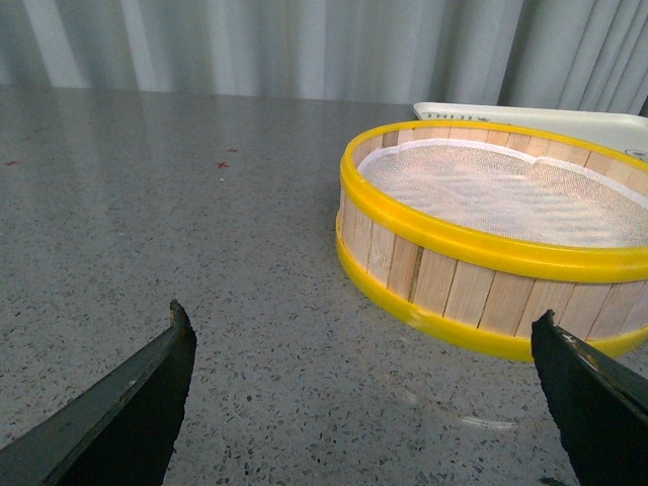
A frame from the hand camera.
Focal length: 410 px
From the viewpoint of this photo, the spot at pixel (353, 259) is 25.1 centimeters away.
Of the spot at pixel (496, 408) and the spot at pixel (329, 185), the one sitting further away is the spot at pixel (329, 185).
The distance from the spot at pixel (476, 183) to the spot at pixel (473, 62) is 43.8 centimeters.
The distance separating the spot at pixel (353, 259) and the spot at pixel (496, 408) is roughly 11.2 centimeters.
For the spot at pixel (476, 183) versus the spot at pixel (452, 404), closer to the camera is the spot at pixel (452, 404).
